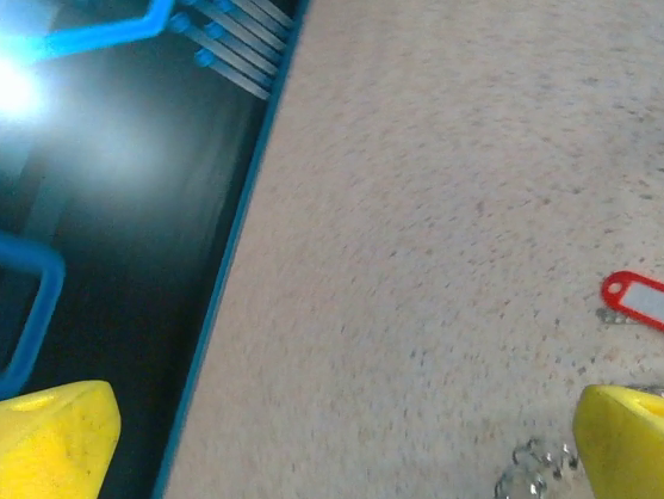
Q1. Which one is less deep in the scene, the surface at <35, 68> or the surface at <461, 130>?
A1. the surface at <461, 130>

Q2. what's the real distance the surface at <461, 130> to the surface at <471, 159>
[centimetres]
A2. about 2.8 cm

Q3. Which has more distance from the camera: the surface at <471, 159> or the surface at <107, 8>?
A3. the surface at <107, 8>

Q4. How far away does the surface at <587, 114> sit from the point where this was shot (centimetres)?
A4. about 27.8 cm

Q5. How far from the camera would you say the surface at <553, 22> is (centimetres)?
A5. about 31.6 cm

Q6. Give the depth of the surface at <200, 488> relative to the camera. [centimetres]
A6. about 42.4 cm

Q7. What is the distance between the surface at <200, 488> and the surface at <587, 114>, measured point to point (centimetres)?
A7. about 43.2 cm

